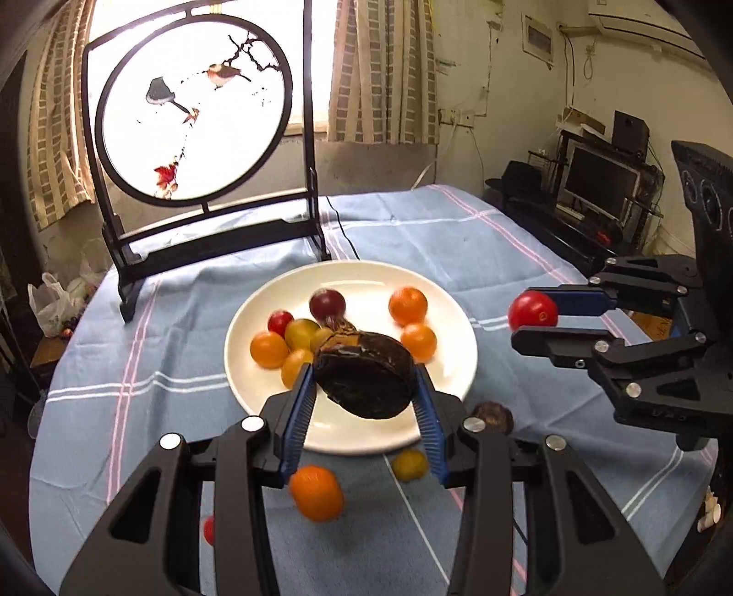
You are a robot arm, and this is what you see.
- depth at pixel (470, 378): 23 centimetres
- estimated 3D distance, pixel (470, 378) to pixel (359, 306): 17 centimetres
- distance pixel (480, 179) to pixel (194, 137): 131 centimetres
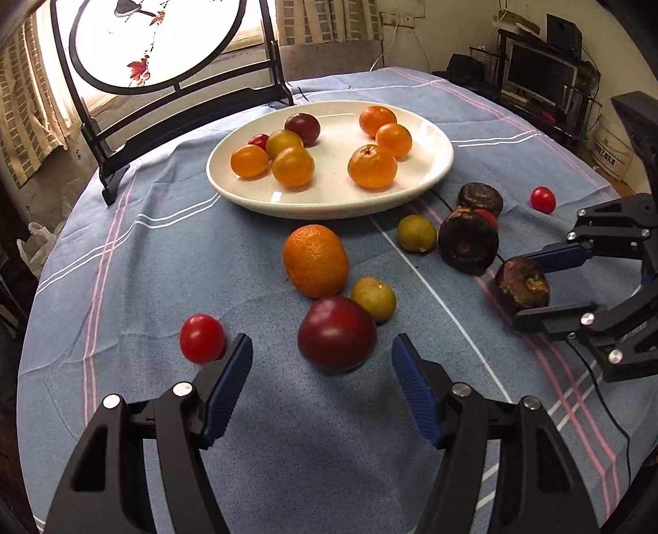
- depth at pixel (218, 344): 14 centimetres
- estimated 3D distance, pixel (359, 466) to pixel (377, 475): 1 centimetre
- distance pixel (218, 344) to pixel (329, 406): 7 centimetres
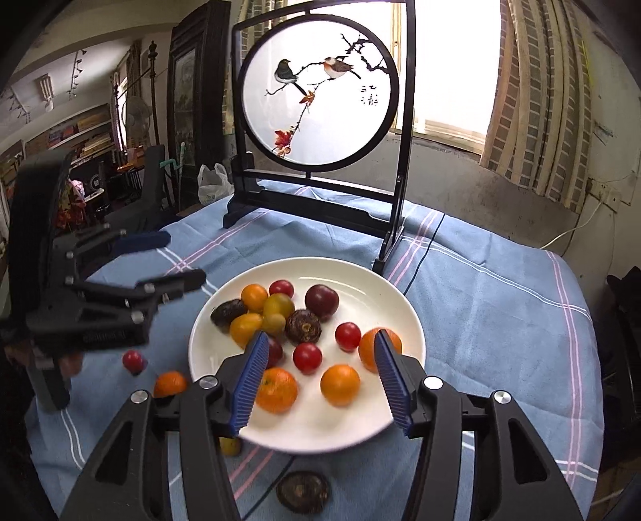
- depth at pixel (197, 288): 16 centimetres
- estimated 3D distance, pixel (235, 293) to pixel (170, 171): 209 centimetres
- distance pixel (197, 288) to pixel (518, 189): 109 centimetres
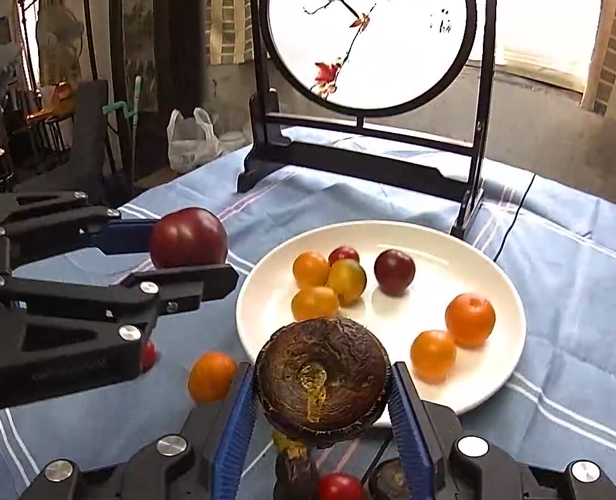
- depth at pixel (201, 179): 64 centimetres
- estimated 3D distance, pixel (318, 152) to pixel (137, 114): 150 centimetres
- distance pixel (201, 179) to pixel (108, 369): 56 centimetres
